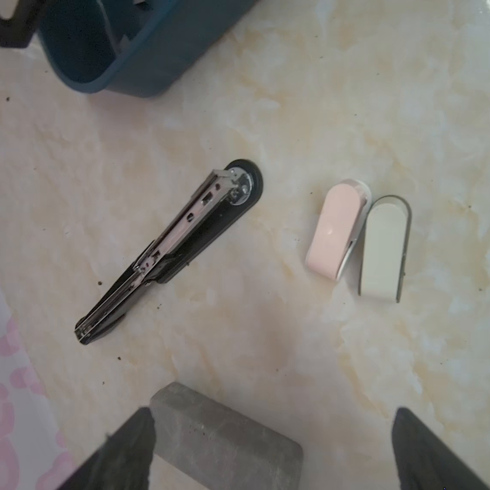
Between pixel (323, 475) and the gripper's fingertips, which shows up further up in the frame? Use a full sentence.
In the frame, the gripper's fingertips appear further up.

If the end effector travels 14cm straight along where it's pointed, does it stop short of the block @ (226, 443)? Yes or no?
No

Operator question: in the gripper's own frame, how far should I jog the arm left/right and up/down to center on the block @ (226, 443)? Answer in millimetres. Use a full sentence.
To line the gripper up with the block @ (226, 443) in its own frame, it should move 38mm to the left and 169mm down.

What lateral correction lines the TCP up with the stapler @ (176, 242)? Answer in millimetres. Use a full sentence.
The off-center distance of the stapler @ (176, 242) from the gripper centerline is 80mm to the left.

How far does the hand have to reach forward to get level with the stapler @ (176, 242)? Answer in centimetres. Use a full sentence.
Ignoring sideways offset, the stapler @ (176, 242) is ahead of the fingertips along the gripper's axis by 17.3cm.

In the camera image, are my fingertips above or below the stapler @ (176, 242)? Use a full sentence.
The fingertips appear below the stapler @ (176, 242) in the camera image.

